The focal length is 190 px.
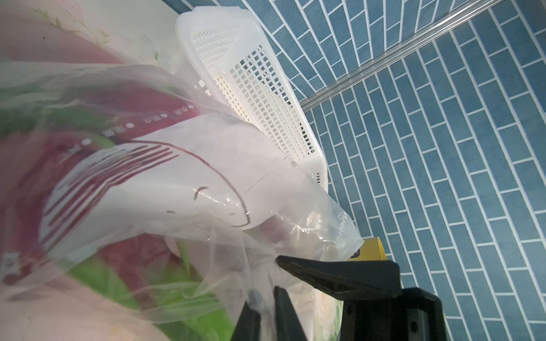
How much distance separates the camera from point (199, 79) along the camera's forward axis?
21.7 centimetres

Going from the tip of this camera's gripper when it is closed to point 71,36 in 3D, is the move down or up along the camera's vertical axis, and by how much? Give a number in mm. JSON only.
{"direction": "up", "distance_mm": 195}

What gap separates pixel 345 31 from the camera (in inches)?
20.10

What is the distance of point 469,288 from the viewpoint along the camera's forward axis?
52.8 cm

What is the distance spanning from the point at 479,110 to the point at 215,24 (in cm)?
70.9

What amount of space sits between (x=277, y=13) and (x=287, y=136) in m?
0.250

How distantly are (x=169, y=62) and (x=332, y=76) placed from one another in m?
0.574

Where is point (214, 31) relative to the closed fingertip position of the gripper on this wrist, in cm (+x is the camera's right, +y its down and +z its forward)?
(-7.1, -24.2, 16.3)

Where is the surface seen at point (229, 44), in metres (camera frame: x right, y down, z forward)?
(-0.069, -0.237, 0.349)

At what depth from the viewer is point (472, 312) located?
523 mm

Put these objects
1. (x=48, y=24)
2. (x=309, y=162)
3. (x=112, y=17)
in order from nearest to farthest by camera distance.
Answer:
1. (x=48, y=24)
2. (x=112, y=17)
3. (x=309, y=162)

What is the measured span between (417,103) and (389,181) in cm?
24.4

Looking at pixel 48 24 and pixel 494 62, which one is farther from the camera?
pixel 494 62

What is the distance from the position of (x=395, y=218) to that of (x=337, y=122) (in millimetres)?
378

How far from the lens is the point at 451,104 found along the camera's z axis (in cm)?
55.7

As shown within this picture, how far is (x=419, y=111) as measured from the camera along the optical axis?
598 millimetres

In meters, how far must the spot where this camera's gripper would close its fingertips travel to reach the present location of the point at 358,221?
0.687

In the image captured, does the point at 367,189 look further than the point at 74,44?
Yes

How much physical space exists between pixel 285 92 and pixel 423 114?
1.574 feet

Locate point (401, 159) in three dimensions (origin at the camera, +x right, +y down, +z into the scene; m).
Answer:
(0.441, -0.069, 0.622)

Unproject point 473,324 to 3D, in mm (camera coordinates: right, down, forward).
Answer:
(569, 361, 521)

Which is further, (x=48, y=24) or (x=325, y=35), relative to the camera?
(x=325, y=35)

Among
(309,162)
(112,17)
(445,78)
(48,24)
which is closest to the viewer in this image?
(48,24)

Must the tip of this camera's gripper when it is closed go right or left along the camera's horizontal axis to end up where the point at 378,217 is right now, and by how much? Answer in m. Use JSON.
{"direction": "right", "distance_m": 0.384}

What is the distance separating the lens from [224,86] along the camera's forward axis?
0.389m

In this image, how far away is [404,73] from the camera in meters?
0.621

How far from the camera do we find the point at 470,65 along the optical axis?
53.6 cm
